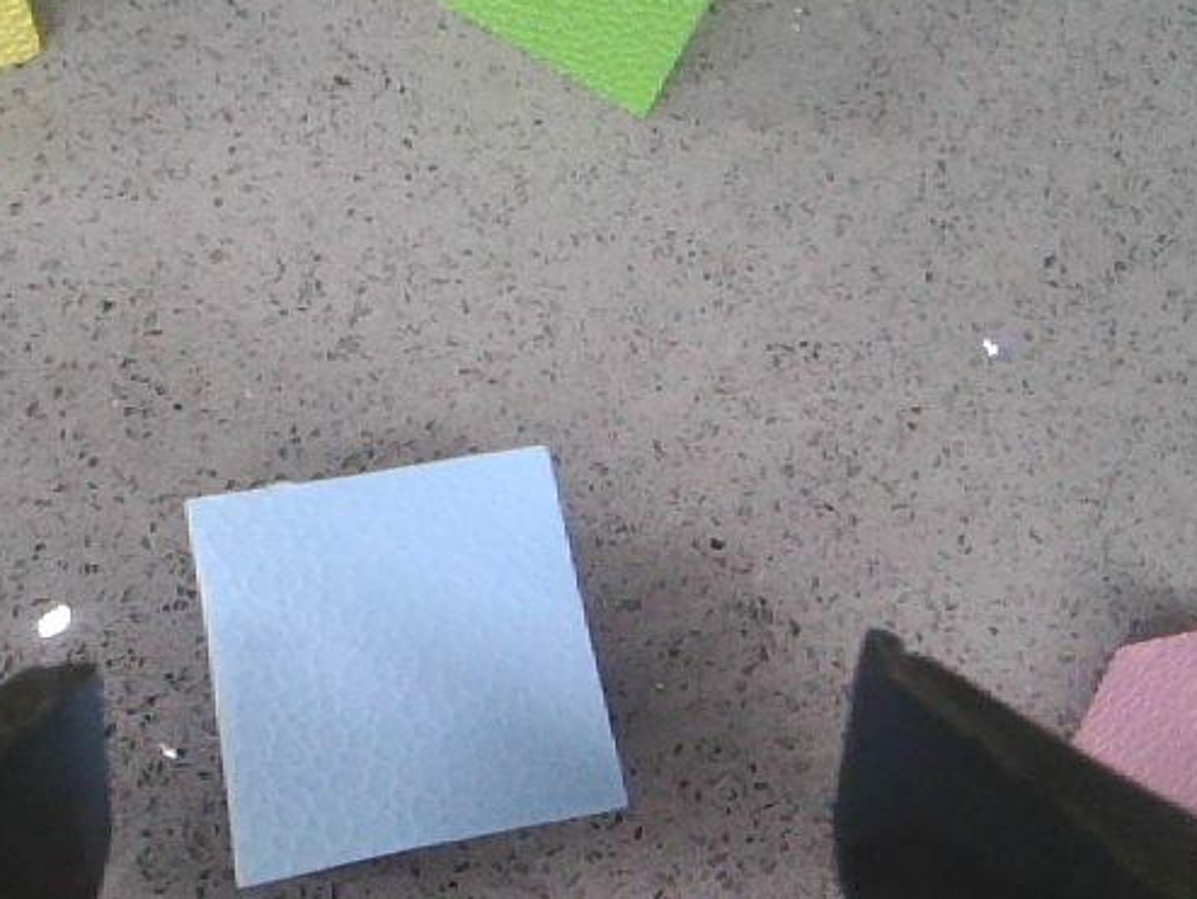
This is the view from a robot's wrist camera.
The blue block: how wide? In millimetres, please.
59
Please tell me the depth of the blue block as seen from the camera. In millimetres, please.
183
